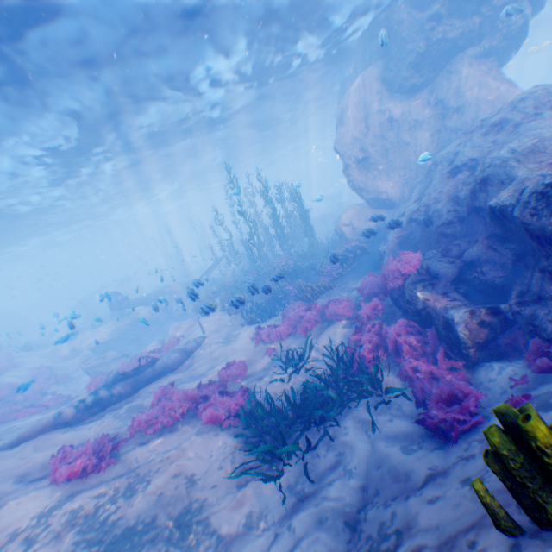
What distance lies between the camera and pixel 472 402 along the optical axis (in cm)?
448

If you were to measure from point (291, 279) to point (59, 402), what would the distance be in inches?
552

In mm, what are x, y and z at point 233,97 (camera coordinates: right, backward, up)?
(-2840, -18359, 11905)

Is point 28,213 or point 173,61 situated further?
point 28,213

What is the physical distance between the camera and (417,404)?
5.96 metres

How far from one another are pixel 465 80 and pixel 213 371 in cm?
1843

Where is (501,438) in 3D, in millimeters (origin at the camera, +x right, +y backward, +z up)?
(1535, -1878, -1106)

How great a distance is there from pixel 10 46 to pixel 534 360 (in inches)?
645

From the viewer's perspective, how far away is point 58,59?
10.1 m

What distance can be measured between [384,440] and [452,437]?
1.47 meters

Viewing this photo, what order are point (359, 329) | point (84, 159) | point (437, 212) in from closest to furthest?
point (359, 329) < point (437, 212) < point (84, 159)

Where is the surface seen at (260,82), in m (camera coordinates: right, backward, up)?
(-0.97, -17.83, 12.51)

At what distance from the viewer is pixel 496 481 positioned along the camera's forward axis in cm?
272

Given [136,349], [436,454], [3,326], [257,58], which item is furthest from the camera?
[3,326]

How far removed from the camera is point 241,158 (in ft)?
119

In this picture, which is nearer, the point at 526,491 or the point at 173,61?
the point at 526,491

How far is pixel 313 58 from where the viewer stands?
683 inches

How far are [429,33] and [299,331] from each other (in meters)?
16.2

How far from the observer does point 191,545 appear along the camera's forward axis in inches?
184

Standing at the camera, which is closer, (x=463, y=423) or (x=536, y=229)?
(x=463, y=423)

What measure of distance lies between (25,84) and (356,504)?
55.5 feet

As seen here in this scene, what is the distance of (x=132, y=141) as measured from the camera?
1903 cm

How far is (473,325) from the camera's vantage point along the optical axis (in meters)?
5.79
